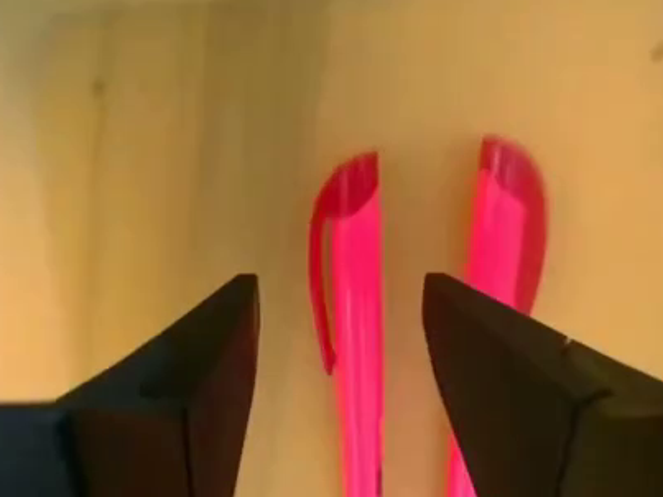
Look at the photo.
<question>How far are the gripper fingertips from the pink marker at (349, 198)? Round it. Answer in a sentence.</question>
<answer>The pink marker at (349, 198) sits 1 inch from the gripper's fingertips.</answer>
